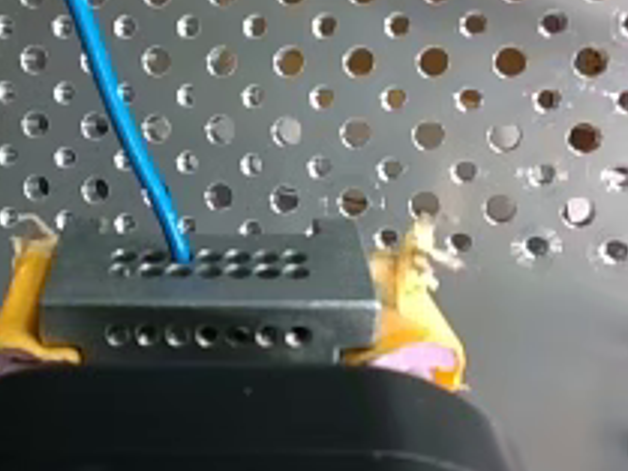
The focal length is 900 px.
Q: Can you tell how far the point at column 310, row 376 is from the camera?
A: 3.4 inches
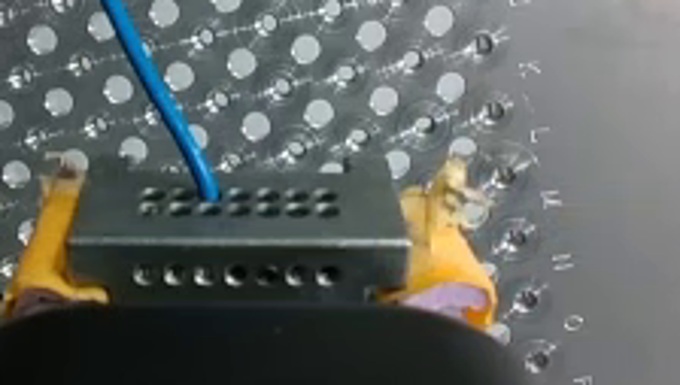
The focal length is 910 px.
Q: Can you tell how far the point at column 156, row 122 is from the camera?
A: 11.0 inches
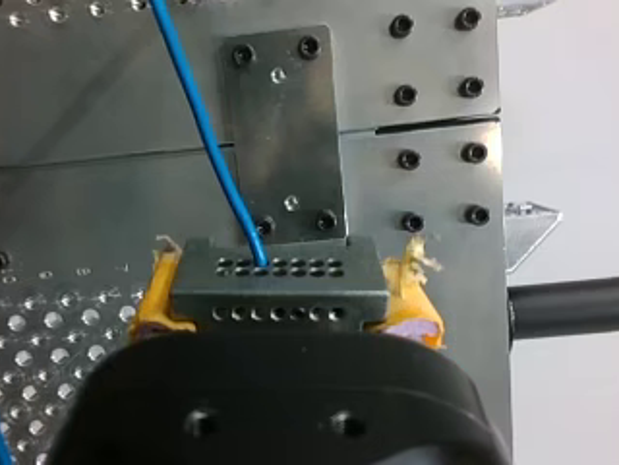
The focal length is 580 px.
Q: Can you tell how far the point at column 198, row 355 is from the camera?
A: 3.3 inches
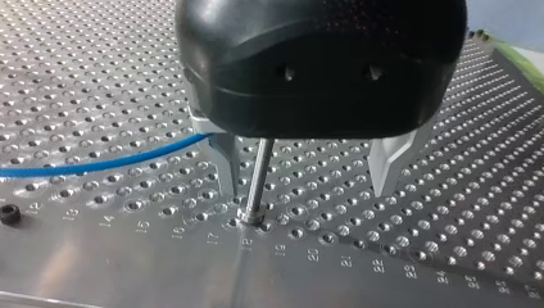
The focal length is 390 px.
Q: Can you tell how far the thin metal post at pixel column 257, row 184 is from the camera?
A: 9.0 inches
